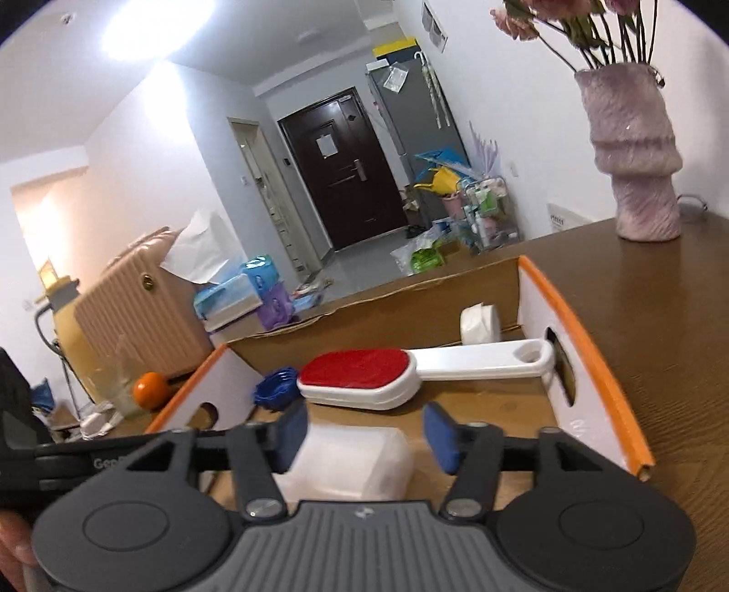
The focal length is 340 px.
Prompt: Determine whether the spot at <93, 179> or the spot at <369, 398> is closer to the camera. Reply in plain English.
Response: the spot at <369, 398>

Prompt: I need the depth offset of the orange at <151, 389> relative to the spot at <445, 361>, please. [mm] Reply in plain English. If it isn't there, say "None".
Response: My estimate is 208 mm.

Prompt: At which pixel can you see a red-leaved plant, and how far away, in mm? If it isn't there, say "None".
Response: None

